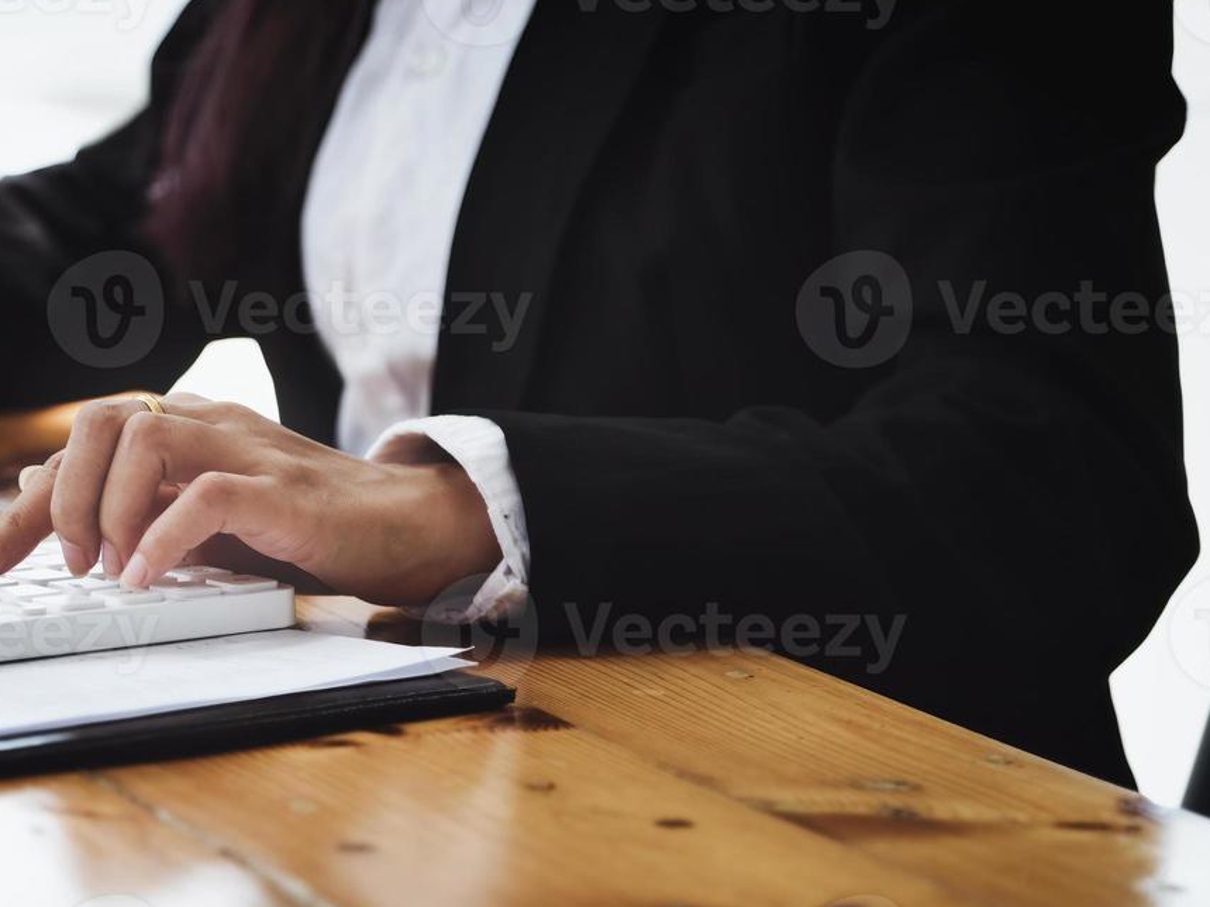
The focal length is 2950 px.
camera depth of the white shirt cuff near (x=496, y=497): 100.8 centimetres
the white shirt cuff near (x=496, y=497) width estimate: 7.0 centimetres
